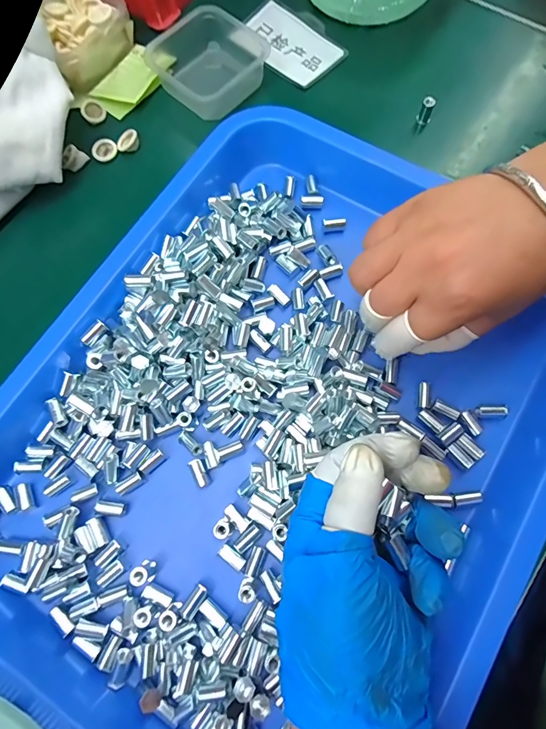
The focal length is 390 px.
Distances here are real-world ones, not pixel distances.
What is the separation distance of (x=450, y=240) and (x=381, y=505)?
0.127 m

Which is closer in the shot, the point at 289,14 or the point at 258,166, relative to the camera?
the point at 258,166

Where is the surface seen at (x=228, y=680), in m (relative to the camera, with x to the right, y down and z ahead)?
(-0.023, 0.164, 0.203)

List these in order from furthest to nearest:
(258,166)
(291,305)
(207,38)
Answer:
(207,38), (258,166), (291,305)

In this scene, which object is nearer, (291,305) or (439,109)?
(291,305)

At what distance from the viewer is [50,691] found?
0.194 meters

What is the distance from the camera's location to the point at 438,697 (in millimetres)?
178

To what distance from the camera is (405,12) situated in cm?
34.5

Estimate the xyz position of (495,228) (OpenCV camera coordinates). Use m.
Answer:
(0.104, -0.063, 0.183)

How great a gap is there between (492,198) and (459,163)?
0.483 feet

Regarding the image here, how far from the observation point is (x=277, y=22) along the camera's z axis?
356mm

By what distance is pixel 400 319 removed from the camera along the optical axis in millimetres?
208

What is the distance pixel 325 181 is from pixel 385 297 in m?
0.144

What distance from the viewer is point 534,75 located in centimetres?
33.1

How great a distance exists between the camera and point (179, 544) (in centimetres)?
23.7

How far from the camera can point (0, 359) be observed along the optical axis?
30.4cm

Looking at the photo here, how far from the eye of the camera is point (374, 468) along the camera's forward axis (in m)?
0.159

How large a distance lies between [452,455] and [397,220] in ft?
0.466

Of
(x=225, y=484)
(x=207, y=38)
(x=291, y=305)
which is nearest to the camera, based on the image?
(x=225, y=484)

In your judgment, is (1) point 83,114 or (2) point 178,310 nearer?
(2) point 178,310

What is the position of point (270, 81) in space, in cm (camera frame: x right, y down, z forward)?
(-0.2, -24.6, 34.5)

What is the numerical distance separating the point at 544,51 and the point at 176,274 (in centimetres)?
37.6

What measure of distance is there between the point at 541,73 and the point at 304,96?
0.656 ft
